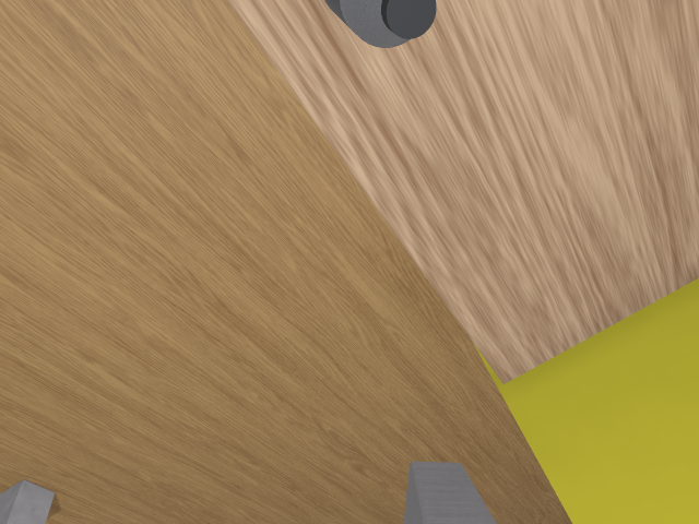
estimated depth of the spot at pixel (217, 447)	6.4 feet
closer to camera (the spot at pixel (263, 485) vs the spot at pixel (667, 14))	the spot at pixel (667, 14)
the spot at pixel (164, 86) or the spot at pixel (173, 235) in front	the spot at pixel (164, 86)
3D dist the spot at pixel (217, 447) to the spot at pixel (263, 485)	1.1 feet
